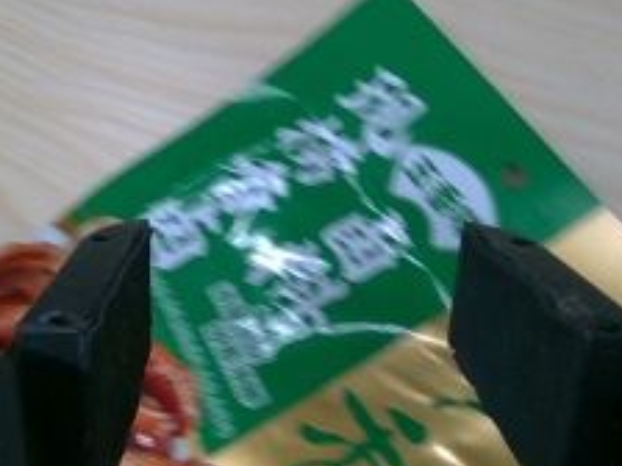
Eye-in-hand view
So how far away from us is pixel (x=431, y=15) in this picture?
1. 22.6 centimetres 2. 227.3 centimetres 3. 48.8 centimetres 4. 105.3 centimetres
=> 1
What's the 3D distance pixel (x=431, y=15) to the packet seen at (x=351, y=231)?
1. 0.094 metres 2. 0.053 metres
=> 1
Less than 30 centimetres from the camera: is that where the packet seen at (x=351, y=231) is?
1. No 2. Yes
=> 2
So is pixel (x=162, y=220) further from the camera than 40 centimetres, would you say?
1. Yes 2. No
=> 2
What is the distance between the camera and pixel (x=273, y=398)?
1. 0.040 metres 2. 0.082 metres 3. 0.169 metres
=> 3
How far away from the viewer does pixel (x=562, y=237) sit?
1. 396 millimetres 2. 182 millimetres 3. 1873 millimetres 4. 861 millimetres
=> 2
